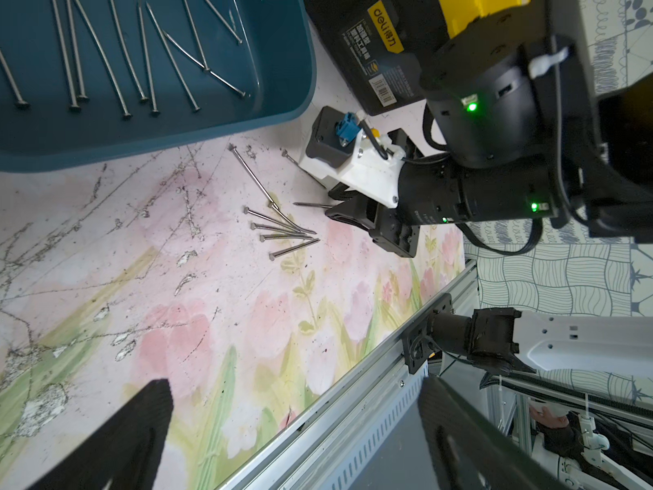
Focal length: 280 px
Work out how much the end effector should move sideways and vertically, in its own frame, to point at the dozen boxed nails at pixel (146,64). left 11 cm and up 10 cm
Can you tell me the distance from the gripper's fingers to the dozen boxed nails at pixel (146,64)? 23 cm
